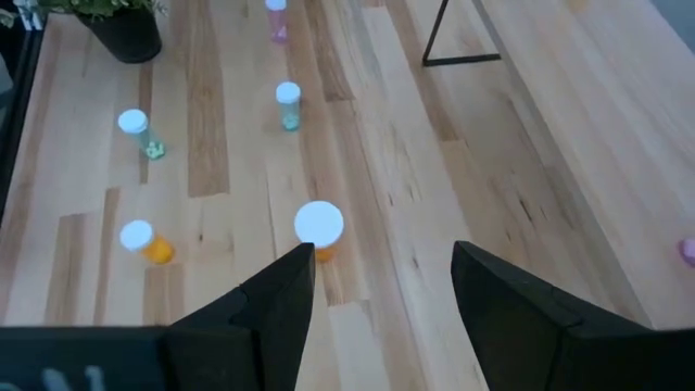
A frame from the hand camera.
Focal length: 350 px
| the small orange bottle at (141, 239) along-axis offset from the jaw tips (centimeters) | 18.0 |
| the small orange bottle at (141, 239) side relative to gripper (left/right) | left |
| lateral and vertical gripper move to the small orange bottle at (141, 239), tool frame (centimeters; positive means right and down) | -19.7, 8.6 |
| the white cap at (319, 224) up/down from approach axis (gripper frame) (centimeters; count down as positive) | 7.9 |
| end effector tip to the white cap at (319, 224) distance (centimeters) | 21.8 |
